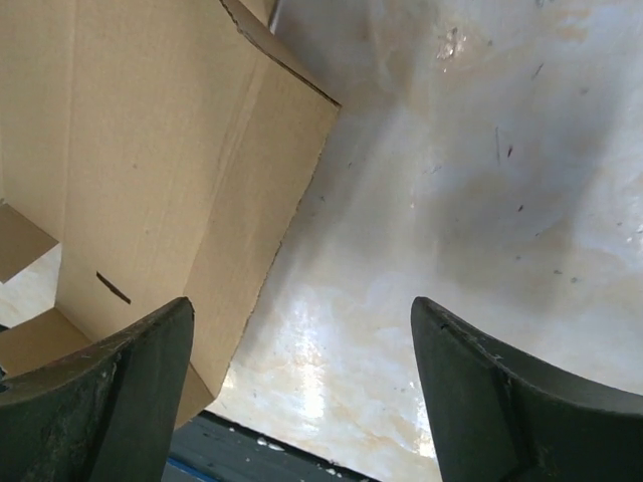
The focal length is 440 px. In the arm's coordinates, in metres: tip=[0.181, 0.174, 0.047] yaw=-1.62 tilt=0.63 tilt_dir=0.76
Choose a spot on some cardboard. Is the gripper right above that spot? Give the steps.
Cardboard: at (131, 117)
Where the gripper would land: (344, 260)
Gap right in the picture ≈ -0.106 m
Gap up in the picture ≈ 0.049 m
Picture right, in the arm's axes = (cos(yaw), sin(yaw)) = (cos(-1.62), sin(-1.62)) = (-0.049, -0.999)
Picture up, in the arm's axes = (-sin(yaw), cos(yaw)) = (0.999, -0.049)
Move = gap right × picture right + gap up × picture up = -0.106 × (-0.049, -0.999) + 0.049 × (0.999, -0.049) = (0.054, 0.103) m
New position = tip + move = (0.181, 0.174) + (0.054, 0.103) = (0.235, 0.277) m
Distance to move = √(0.054² + 0.103²) = 0.116 m
Lined up (within 0.02 m)? 0.116 ≥ 0.02, so no
